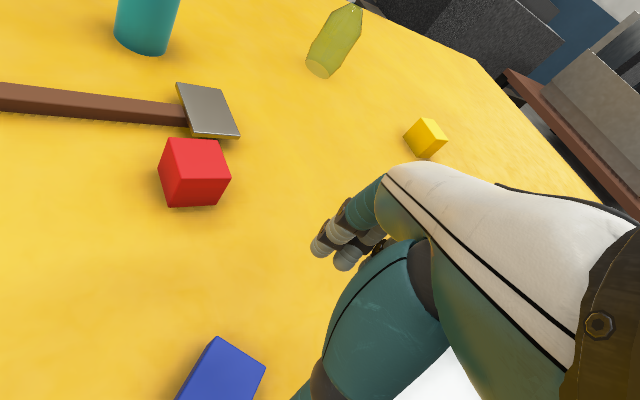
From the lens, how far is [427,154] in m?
0.734

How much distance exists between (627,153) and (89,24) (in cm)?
405.9

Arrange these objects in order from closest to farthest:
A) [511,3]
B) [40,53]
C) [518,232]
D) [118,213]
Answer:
[518,232] → [118,213] → [40,53] → [511,3]

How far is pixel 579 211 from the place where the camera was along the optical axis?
66mm

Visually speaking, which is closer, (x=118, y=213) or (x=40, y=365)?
(x=40, y=365)

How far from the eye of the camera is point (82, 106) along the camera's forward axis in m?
0.351

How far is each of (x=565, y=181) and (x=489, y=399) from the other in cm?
146.8

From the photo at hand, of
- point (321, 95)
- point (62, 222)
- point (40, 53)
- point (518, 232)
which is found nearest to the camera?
point (518, 232)

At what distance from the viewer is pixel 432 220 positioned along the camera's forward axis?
9.0 cm

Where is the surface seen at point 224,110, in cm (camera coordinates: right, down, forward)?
(-12.1, -11.4, 45.0)

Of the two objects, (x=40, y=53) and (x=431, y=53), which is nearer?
(x=40, y=53)

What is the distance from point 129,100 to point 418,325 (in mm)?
406

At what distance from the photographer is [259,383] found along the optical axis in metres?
0.281

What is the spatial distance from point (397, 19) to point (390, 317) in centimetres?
388.9

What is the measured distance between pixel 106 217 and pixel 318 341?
232mm

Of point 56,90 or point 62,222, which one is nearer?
point 62,222

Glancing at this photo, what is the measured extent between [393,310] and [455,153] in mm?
843

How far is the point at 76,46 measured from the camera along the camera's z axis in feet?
1.365

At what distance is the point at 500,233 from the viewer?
68 millimetres

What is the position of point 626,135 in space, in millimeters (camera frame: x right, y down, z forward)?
(2724, -573, 3146)

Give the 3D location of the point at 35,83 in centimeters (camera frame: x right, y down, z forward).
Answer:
(-28.8, -11.8, 35.8)

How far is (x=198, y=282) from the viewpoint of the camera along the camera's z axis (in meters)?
0.327

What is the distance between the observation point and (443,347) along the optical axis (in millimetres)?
88
